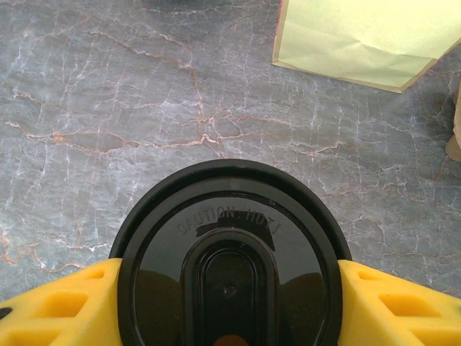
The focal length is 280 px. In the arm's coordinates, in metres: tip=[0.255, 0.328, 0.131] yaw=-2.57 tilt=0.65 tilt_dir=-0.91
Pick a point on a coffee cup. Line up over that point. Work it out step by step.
Coffee cup: at (230, 249)
Spot straight below the gripper: (234, 276)
Error right in the image ≈ 0.000 m
Error up in the image ≈ 0.009 m
Image right, in the arm's axes = (cos(yaw), sin(yaw)) = (cos(-2.57), sin(-2.57)) = (-0.841, -0.541)
Image up, in the arm's axes = (-sin(yaw), cos(yaw)) = (0.541, -0.841)
Move = error right * image right + error up * image up = 0.000 * (-0.841, -0.541) + 0.009 * (0.541, -0.841) = (0.005, -0.008) m
Goal = tip + move = (0.255, 0.328) + (0.005, -0.008) = (0.260, 0.320) m
Distance to move = sqrt(0.005^2 + (-0.008)^2) = 0.009 m
Lined up before moving (within 0.02 m)? 0.009 < 0.02, so yes
